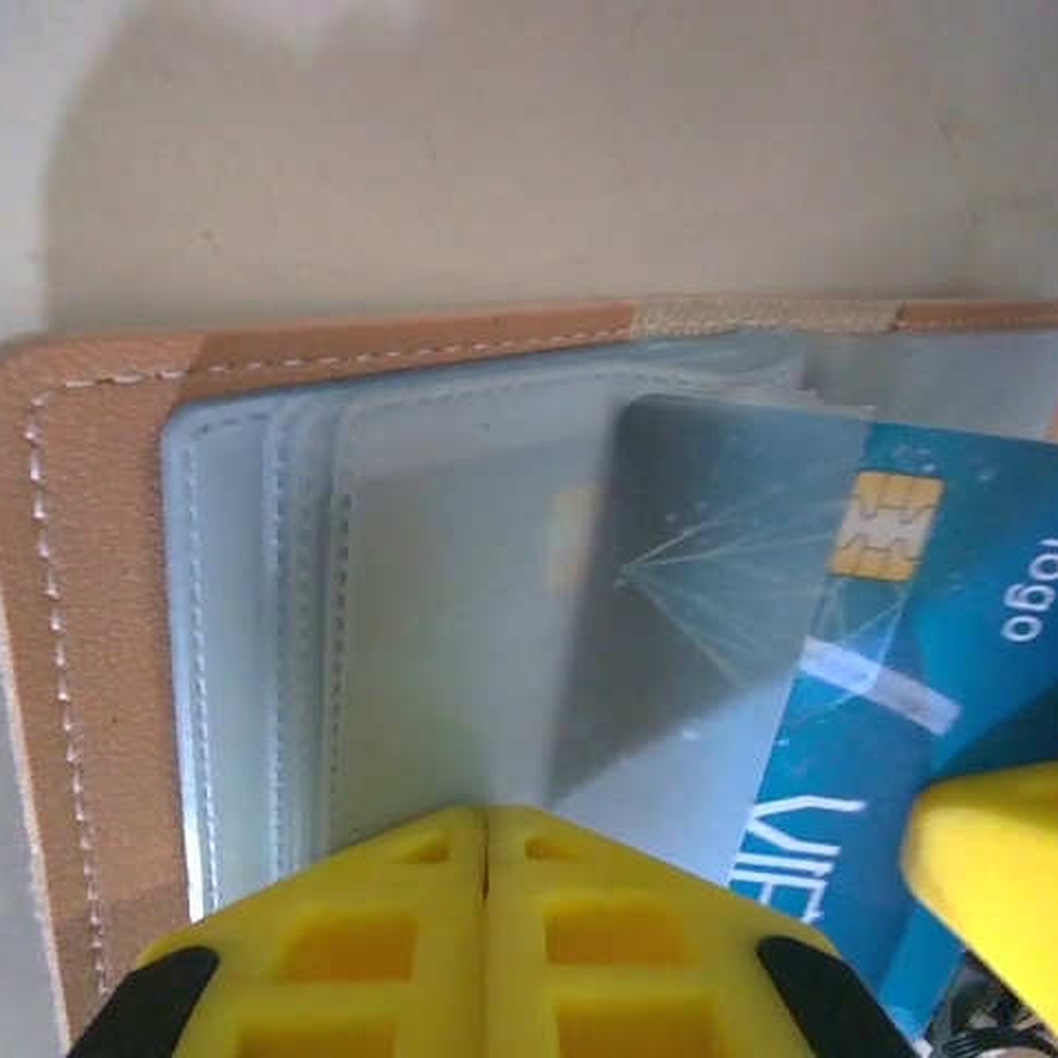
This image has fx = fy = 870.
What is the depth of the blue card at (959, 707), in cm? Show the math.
True size ≈ 3.0 cm
Opposite edges: (812, 637), (1057, 754)
Apparent size = √((1057 - 812)² + (754 - 637)²) = 272 px
Distance from the camera = focal length · true size / apparent size = 870 · 3.0 / 272 = 9.6 cm
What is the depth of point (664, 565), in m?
0.09
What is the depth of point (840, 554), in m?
0.09
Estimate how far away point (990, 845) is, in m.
0.09
